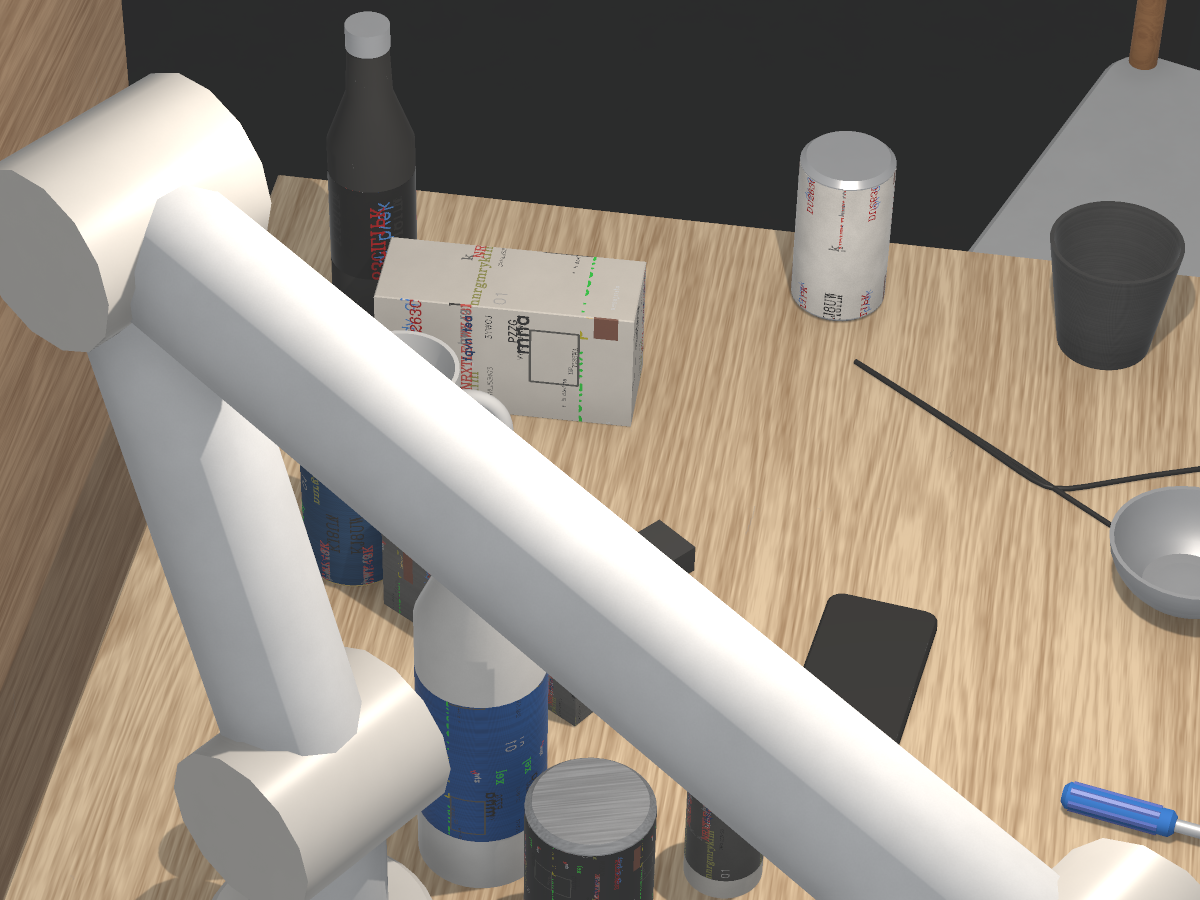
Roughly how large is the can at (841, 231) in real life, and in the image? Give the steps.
Actual size ≈ 13.4 cm
Edge pixels: (833, 320), (851, 131)
Size in pixels = √((851 − 833)² + (320 − 131)²) = 190 px
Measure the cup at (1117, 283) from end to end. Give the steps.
Actual size ≈ 11.6 cm
Edge pixels: (1117, 201), (1117, 369)
Size in pixels = 369 − 201 = 168 px
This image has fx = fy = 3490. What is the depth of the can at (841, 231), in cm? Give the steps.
Distance from the camera = focal length × actual size / size in pixels = 3490 × 13.4 / 190 = 246.1 cm
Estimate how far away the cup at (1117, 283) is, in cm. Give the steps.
Distance from the camera = focal length × actual size / size in pixels = 3490 × 11.6 / 168 = 241.0 cm
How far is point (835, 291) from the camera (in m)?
2.42
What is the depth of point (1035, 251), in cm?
320.2
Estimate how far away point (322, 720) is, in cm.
183.9
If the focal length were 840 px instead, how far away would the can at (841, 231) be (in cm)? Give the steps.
Distance from the camera = focal length × actual size / size in pixels = 840 × 13.4 / 190 = 59.2 cm
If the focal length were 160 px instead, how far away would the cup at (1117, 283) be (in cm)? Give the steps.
Distance from the camera = focal length × actual size / size in pixels = 160 × 11.6 / 168 = 11.0 cm
